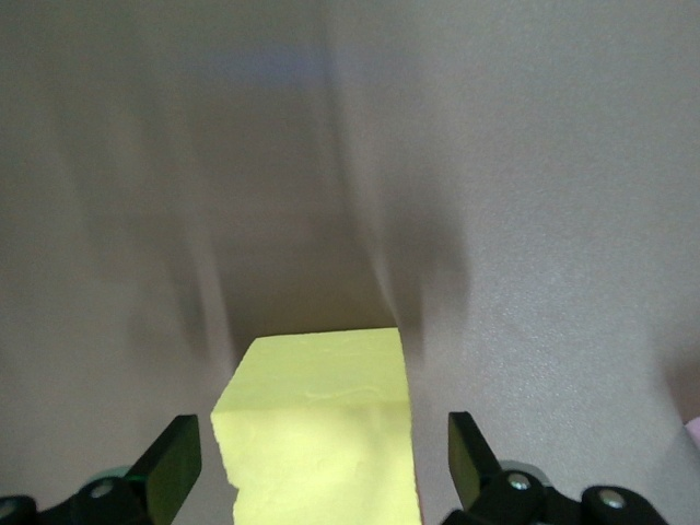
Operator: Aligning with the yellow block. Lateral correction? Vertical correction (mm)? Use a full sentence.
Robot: In the wrist camera view, aligning the jaws with the yellow block takes a move of 1 millimetre left and 20 millimetres up.
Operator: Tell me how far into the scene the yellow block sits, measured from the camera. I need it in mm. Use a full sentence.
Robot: In this image, the depth of the yellow block is roughly 126 millimetres.
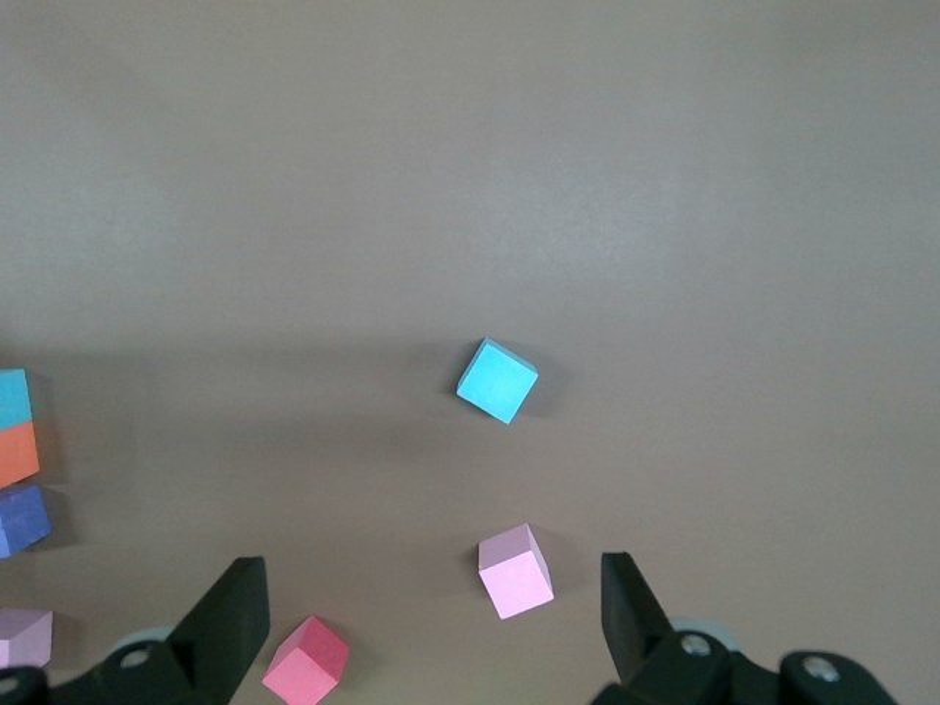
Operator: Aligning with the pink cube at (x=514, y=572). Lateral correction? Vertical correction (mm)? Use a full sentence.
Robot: In the wrist camera view, aligning the jaws with the pink cube at (x=514, y=572) takes a move of 57 millimetres right and 209 millimetres down.
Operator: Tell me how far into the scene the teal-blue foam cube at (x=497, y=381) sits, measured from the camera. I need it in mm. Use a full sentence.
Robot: In this image, the depth of the teal-blue foam cube at (x=497, y=381) is roughly 558 millimetres.
